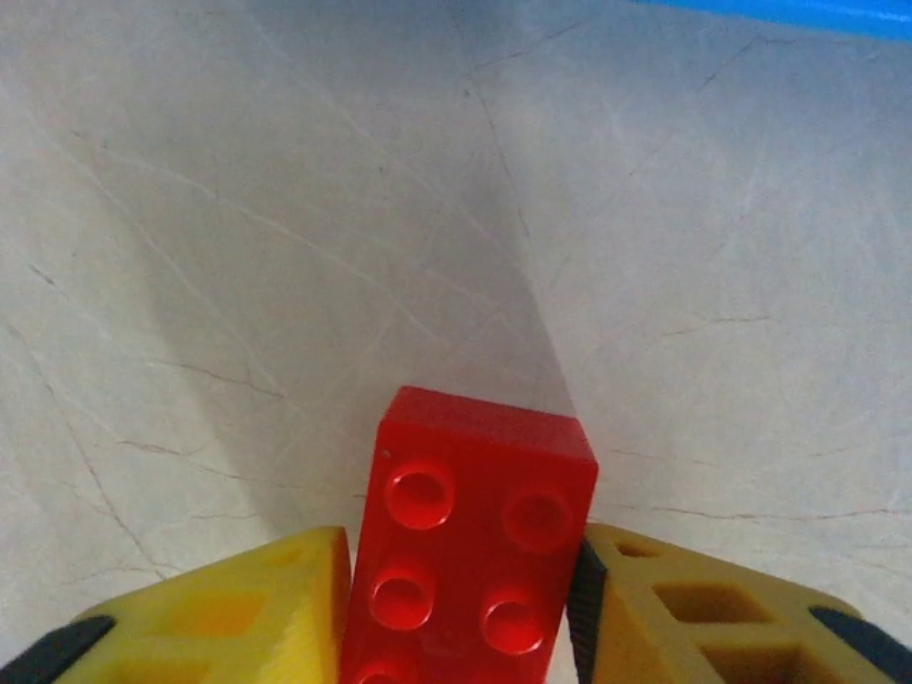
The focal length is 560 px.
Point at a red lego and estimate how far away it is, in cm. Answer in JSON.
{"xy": [476, 530], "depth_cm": 7.8}
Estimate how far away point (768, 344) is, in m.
0.090
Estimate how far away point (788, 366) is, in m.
0.091
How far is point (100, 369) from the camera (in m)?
0.100
